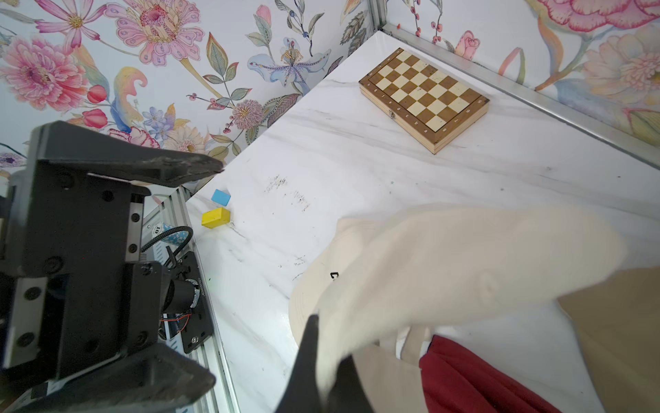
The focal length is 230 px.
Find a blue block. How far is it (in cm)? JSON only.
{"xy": [221, 198], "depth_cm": 58.9}
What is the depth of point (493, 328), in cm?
31.1
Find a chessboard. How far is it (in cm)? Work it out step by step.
Pixel: (431, 104)
Edge pixels: (399, 124), (443, 72)
Apparent size = √((443 - 399)² + (124 - 72)²) = 68 px
Physical size ≈ 12.8 cm
Depth = focal length × physical size / apparent size = 230 × 12.8 / 68 = 43.3 cm
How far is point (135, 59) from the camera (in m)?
0.464
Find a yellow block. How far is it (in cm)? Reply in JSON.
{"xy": [214, 218], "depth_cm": 54.9}
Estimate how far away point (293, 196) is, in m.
0.523
